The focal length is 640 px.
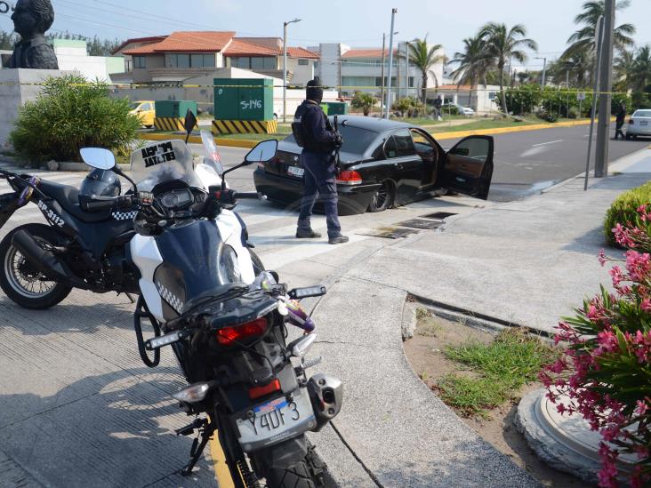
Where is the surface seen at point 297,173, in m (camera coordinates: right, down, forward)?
(-0.43, -1.07, 9.80)

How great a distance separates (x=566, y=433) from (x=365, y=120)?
8199 mm

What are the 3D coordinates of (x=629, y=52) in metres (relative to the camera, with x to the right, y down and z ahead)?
(29.54, -18.60, 62.66)

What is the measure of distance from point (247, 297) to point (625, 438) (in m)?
1.64

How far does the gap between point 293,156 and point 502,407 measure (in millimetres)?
6511

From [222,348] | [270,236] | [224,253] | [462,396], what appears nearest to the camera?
[222,348]

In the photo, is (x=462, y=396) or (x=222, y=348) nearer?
(x=222, y=348)

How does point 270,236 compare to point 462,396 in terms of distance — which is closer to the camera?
point 462,396

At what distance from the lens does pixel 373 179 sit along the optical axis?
10.1 m

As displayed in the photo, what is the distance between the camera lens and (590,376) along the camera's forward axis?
2.63m

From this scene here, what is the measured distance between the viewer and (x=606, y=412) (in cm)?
353

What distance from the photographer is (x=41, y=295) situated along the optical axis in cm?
568

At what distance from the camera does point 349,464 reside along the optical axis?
10.8 ft

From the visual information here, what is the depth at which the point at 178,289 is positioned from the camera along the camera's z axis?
301 cm

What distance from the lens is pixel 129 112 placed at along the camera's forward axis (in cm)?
1468

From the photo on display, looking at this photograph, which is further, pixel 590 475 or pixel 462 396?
pixel 462 396

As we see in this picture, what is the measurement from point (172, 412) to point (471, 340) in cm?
232

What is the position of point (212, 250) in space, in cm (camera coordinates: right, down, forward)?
(-53, 3, 303)

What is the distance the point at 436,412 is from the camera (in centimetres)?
375

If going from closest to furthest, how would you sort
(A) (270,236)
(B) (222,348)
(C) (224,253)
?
1. (B) (222,348)
2. (C) (224,253)
3. (A) (270,236)

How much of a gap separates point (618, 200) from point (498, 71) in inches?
2237

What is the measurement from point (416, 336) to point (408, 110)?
122 ft

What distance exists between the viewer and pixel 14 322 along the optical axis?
5414 mm
